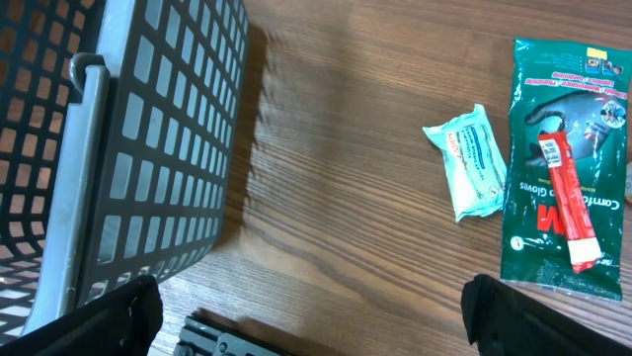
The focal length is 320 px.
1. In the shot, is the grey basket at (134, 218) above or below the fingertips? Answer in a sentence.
In the shot, the grey basket at (134, 218) is above the fingertips.
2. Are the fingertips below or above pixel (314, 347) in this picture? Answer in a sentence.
In the picture, the fingertips are above pixel (314, 347).
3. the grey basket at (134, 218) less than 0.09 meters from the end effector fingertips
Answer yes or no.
no
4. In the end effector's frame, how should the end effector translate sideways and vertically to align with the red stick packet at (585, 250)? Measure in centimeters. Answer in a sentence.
It's 29.1 centimeters right and 14.9 centimeters down in the gripper's frame.
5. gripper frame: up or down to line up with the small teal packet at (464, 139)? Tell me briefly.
Move down.
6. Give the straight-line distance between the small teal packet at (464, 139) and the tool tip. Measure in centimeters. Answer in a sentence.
The Euclidean distance from the gripper fingertips to the small teal packet at (464, 139) is 32.5 centimeters.
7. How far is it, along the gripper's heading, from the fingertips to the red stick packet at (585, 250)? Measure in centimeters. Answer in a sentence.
In the gripper's forward direction, the gap from the tips to the red stick packet at (585, 250) measures 20.4 centimeters.
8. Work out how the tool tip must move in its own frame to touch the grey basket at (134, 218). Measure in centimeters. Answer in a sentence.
Move the gripper 11.5 centimeters left, 4.0 centimeters down and 10.0 centimeters forward.
